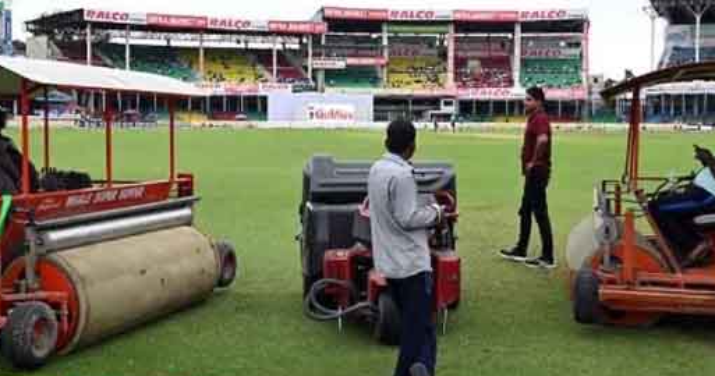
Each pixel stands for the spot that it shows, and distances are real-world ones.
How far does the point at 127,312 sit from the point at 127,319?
61mm

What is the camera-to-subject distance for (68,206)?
7.55m

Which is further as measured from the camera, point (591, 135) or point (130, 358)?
point (591, 135)

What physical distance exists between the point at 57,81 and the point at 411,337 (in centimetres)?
298

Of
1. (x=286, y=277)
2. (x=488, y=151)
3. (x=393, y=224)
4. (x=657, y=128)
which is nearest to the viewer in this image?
(x=393, y=224)

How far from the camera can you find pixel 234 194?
20459mm

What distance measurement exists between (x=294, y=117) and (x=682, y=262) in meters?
70.6

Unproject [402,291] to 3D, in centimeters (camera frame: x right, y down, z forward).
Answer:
(26, 61, 616)

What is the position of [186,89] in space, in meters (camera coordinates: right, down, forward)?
(-1.51, -0.86, 9.33)

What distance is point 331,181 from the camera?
885 centimetres

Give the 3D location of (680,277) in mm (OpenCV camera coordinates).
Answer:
(2455, 683, 7947)

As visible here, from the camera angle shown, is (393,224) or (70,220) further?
(70,220)

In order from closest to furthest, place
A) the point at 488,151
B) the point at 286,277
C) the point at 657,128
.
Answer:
the point at 286,277, the point at 488,151, the point at 657,128

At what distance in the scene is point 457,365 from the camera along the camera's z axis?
23.4 ft

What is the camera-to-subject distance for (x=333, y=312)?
7.68m

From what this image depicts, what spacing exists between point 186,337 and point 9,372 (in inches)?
58.3

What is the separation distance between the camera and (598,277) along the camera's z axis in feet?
26.5

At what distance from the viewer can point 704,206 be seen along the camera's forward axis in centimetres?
835

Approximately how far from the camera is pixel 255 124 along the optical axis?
73026 mm

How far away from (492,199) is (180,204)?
11246 millimetres

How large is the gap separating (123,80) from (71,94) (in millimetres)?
407

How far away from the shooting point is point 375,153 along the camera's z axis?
36.0 metres

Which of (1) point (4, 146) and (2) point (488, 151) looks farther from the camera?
(2) point (488, 151)
